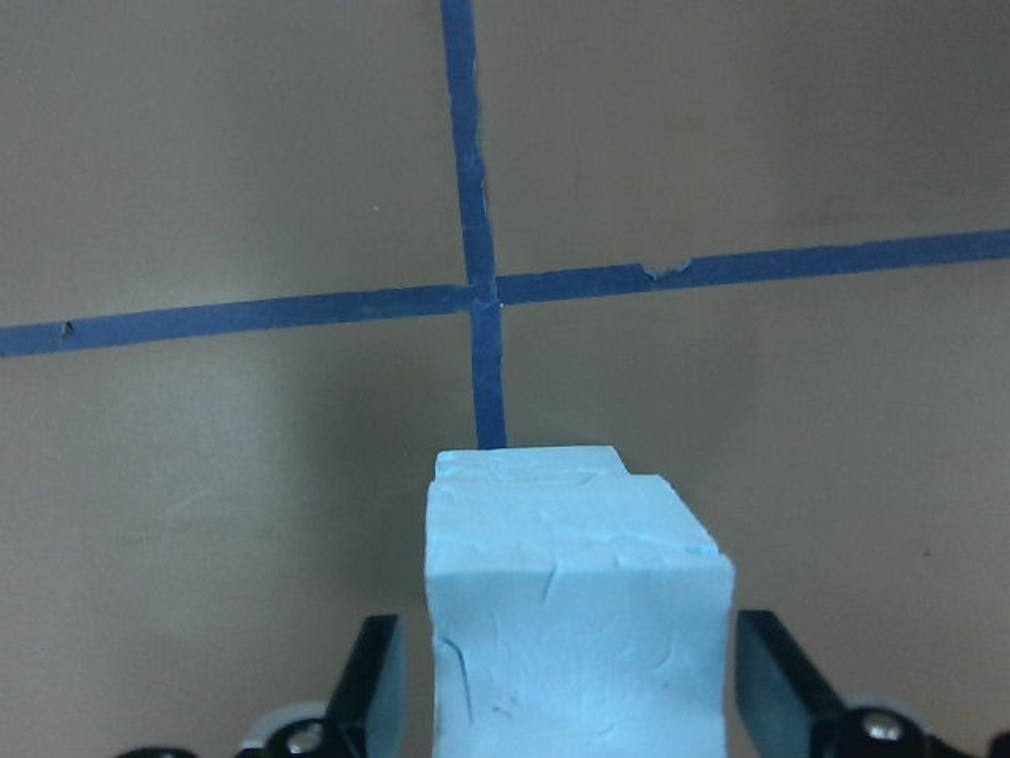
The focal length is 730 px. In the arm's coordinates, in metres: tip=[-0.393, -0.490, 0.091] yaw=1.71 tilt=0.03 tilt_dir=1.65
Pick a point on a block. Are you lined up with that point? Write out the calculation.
Block: pixel (579, 588)
Where the gripper would land: (566, 644)
Offset right in the picture ~ 0.002 m
Offset up in the picture ~ 0.019 m
Picture right, in the arm's axes = (cos(yaw), sin(yaw)) = (cos(1.71), sin(1.71)) = (-0.139, 0.990)
Picture up, in the arm's axes = (-sin(yaw), cos(yaw)) = (-0.990, -0.139)
Move = offset right * picture right + offset up * picture up = 0.002 * (-0.139, 0.990) + 0.019 * (-0.990, -0.139) = (-0.019, -0.001) m
Goal = tip + move = (-0.393, -0.490) + (-0.019, -0.001) = (-0.412, -0.491) m
Length of the move = sqrt((-0.019)**2 + (-0.001)**2) = 0.019 m
Lined up (within 0.02 m)? 0.019 < 0.02, so yes
